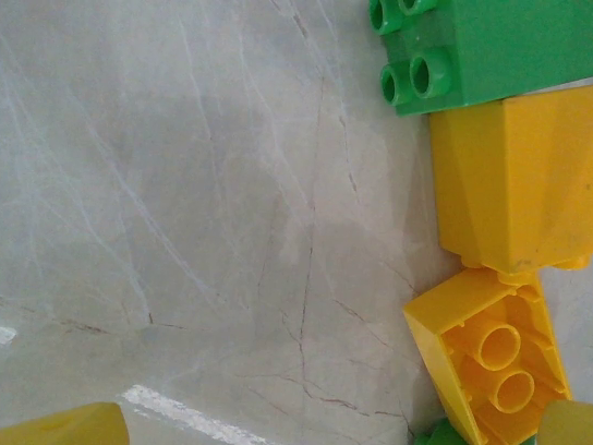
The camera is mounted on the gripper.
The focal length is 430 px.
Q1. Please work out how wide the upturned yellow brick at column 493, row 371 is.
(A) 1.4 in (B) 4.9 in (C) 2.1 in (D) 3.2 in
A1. A

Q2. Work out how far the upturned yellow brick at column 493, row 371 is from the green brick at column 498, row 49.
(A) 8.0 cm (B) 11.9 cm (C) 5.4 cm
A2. A

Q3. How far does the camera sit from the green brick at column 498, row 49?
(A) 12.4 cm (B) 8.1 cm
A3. B

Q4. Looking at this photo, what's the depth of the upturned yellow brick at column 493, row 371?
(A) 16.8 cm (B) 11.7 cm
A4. B

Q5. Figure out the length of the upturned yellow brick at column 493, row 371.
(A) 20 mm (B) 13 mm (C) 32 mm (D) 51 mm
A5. D

